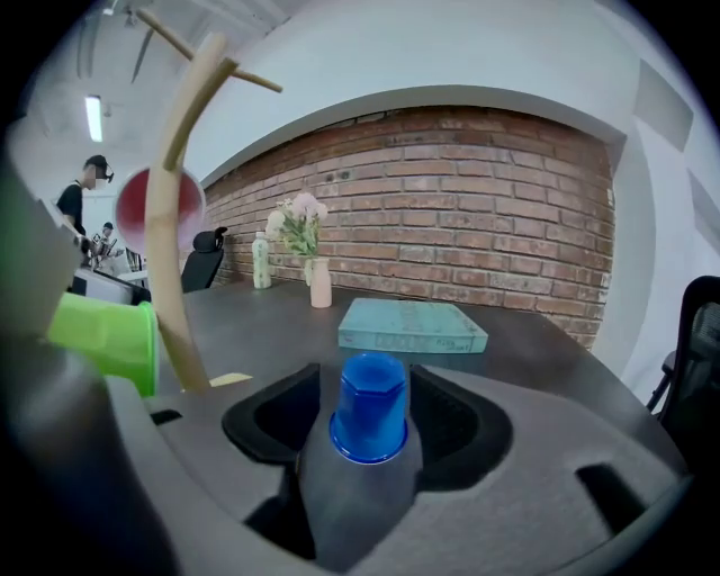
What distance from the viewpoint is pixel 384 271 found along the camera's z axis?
1.959 feet

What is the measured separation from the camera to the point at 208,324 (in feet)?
0.966

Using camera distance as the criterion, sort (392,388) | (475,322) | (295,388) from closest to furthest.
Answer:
(295,388)
(392,388)
(475,322)

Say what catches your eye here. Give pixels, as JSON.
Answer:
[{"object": "blue cup", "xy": [368, 408]}]

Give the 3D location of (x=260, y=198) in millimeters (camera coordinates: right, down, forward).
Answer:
(-552, -459, 794)

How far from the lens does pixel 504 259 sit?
1.426 feet

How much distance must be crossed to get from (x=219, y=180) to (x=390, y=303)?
153.2 cm

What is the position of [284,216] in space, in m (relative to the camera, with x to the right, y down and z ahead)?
(-0.182, -0.155, 0.366)

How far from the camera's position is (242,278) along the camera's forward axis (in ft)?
3.150

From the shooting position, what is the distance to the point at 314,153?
2.050 ft

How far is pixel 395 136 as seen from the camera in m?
0.492

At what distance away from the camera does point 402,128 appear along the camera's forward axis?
18.72 inches

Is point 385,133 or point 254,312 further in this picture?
point 385,133

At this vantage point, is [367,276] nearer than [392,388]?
No

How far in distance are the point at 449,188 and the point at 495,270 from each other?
29.9 centimetres

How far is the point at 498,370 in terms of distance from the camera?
0.196 m

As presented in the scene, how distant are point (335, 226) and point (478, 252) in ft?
1.696

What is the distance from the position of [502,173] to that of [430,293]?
46.3cm
